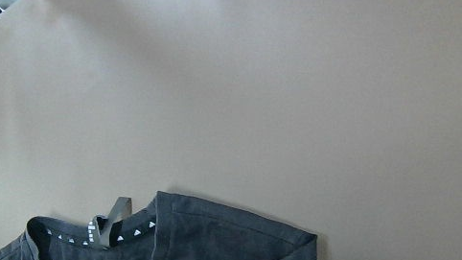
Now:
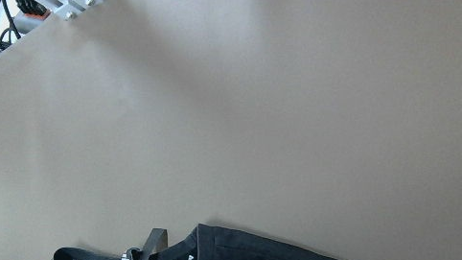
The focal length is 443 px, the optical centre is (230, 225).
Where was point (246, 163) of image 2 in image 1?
[203, 132]
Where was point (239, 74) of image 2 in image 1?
[198, 45]
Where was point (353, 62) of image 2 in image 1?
[302, 31]
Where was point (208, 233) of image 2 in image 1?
[166, 200]
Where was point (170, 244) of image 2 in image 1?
[133, 211]
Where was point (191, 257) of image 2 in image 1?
[152, 224]
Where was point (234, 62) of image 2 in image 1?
[194, 33]
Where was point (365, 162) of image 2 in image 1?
[311, 128]
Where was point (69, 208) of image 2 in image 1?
[43, 179]
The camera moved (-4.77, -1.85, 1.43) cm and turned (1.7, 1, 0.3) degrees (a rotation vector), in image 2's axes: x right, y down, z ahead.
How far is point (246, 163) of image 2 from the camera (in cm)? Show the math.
Match in image 1: (203, 132)
Lens distortion: small
With the camera's turn undone = (203, 132) rotated by (-1.7, -1, -0.3) degrees = (195, 146)
Shift in x = 195 − 246 = -51 px
Pixels from centre = 195 − 230 = -35 px
Depth = (focal length × move right − pixels from centre × move ahead) ÷ shift = (443 × (-4.77) − (-35) × 1.43) ÷ (-51) = (-2113.11 − (-50.05)) ÷ (-51) = -2063.06 ÷ (-51) = 40.5 cm
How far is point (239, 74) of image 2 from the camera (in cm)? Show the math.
Match in image 1: (198, 45)
Lens distortion: small
With the camera's turn undone = (198, 45) rotated by (-1.7, -1, -0.3) degrees = (190, 60)
Shift in x = 190 − 239 = -49 px
Pixels from centre = 190 − 230 = -40 px
Depth = (focal length × move right − pixels from centre × move ahead) ÷ shift = (443 × (-4.77) − (-40) × 1.43) ÷ (-49) = (-2113.11 − (-57.2)) ÷ (-49) = -2055.91 ÷ (-49) = 42.0 cm
